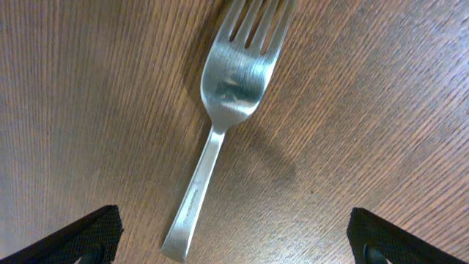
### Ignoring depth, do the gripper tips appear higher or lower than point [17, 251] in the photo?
higher

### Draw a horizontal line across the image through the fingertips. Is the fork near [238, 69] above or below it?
above

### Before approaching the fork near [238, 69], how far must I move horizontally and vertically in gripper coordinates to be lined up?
right by 2 millimetres and up by 54 millimetres

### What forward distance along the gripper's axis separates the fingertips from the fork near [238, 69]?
about 25 millimetres

